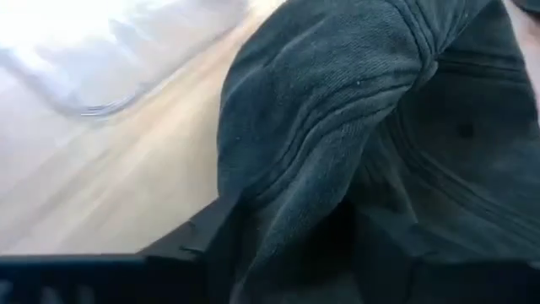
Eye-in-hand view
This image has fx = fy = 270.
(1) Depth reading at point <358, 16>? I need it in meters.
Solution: 0.089 meters
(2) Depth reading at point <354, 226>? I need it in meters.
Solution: 0.089 meters
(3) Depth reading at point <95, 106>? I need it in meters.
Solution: 0.163 meters
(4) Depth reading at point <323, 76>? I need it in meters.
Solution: 0.086 meters
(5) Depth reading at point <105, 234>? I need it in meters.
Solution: 0.141 meters
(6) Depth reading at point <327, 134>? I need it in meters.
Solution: 0.085 meters
